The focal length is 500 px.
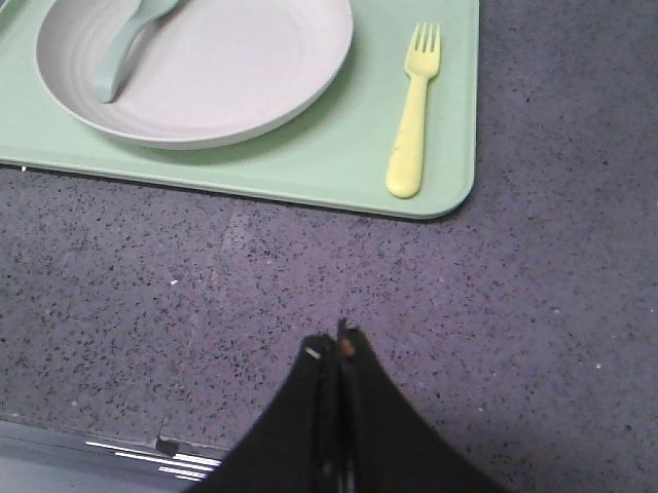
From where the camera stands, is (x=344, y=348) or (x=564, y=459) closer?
(x=344, y=348)

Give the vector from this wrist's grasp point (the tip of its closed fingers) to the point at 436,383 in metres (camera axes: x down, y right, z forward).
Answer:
(0.045, 0.054, 0.147)

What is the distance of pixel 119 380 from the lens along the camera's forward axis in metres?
0.27

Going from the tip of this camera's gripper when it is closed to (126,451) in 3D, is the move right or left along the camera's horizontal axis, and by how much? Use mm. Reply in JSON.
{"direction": "left", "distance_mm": 100}

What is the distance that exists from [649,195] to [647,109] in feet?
0.25

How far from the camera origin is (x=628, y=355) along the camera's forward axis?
0.886 feet

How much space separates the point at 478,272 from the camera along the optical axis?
295 mm

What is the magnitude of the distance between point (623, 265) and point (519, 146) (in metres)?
0.10

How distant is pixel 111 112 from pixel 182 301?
5.99 inches

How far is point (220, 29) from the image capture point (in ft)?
1.31

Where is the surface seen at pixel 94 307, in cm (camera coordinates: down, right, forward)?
(4.1, -13.0, 28.6)

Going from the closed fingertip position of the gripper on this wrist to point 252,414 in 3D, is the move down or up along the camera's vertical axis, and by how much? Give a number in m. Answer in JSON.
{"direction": "down", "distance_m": 0.059}

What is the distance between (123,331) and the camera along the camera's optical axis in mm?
279

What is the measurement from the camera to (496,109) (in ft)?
1.19

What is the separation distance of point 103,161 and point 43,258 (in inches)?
2.89

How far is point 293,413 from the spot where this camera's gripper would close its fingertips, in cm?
3.7

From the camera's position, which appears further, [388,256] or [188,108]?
[188,108]

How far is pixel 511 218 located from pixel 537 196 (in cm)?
2.5

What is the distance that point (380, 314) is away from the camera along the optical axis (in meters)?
0.28

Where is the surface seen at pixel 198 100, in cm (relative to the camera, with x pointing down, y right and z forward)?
(-9.6, -9.1, 36.3)

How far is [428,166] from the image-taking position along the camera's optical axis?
1.090 feet

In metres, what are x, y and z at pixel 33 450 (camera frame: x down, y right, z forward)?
(0.106, -0.143, 0.249)

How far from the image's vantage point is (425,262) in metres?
0.30

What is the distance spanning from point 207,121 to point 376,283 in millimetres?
166

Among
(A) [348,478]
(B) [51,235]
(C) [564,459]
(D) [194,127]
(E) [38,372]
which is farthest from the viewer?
(D) [194,127]

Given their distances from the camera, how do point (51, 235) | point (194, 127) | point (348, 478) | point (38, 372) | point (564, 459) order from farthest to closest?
point (194, 127) > point (51, 235) > point (38, 372) > point (564, 459) > point (348, 478)

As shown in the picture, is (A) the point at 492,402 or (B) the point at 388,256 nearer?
(A) the point at 492,402
